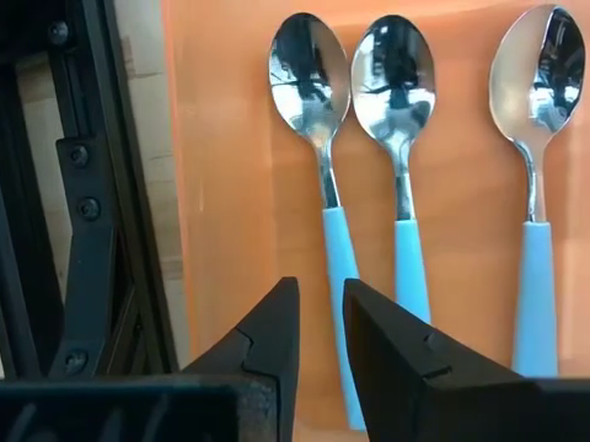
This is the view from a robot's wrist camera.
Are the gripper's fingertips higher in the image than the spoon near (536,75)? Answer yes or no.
No.
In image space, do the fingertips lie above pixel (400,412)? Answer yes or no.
Yes.
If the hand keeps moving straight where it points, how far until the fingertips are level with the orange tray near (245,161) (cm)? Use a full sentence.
Counting only the direction the gripper points, the orange tray near (245,161) is ahead of the jaw tips by 5.6 centimeters.
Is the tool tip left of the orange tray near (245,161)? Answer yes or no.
No
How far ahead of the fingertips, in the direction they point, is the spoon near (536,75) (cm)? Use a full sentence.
The axial distance from the jaws to the spoon near (536,75) is 4.4 centimeters.
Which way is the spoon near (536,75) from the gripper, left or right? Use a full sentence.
To line up with the spoon near (536,75), the gripper must shift right.
